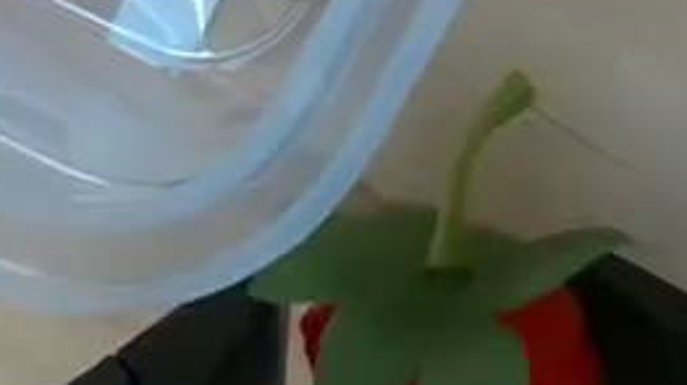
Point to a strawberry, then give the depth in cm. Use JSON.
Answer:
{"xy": [447, 375], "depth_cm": 9.2}

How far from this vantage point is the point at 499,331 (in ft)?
0.308

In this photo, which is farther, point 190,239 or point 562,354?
point 190,239

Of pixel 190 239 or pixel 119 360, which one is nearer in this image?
pixel 119 360

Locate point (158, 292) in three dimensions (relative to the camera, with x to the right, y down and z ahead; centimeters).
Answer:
(-2.5, 1.4, 11.8)

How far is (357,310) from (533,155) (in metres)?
0.031

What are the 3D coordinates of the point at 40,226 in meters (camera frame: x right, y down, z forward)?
(-0.042, 0.005, 0.120)

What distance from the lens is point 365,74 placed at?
11.3 centimetres

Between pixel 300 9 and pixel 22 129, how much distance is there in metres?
0.043

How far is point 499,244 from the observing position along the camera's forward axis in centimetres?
11.0

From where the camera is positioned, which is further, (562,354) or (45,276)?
(45,276)

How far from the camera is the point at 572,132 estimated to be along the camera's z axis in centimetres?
11.0

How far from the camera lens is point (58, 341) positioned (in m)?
0.120

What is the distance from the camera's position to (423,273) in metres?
0.103

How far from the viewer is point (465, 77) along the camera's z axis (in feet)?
0.365

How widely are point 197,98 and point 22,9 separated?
2.8 cm

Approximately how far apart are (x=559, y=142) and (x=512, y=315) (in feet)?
0.087

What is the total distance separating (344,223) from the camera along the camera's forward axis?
0.364ft
